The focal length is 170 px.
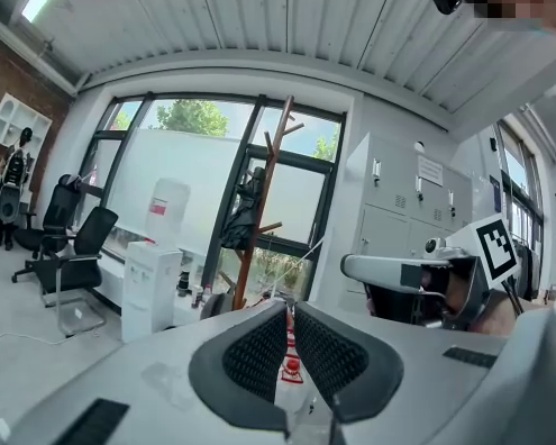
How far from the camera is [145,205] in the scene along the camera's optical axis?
64.03 inches

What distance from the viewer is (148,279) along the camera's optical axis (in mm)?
927

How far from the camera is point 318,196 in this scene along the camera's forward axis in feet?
5.28

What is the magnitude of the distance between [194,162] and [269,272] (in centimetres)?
135.8

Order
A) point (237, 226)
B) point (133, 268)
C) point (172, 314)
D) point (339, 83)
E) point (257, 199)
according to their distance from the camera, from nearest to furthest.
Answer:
point (237, 226)
point (257, 199)
point (133, 268)
point (172, 314)
point (339, 83)

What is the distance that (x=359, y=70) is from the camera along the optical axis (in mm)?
1222

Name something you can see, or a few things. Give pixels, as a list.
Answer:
- stand (262,212)

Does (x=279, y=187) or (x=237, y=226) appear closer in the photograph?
(x=237, y=226)

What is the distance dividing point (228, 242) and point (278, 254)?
111.2 cm

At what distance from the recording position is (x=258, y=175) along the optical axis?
1.804ft

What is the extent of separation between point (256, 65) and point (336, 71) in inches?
30.70

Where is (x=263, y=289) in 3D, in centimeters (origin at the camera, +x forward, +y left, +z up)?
(154.9, 14.1, -63.4)

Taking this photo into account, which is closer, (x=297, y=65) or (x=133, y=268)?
(x=133, y=268)

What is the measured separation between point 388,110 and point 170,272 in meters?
2.39

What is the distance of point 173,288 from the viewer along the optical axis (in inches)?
44.65

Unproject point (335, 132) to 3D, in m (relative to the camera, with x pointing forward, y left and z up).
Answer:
(1.645, -0.614, 0.983)

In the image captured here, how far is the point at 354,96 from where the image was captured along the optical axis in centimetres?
131.7

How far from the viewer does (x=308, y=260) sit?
1.52 metres
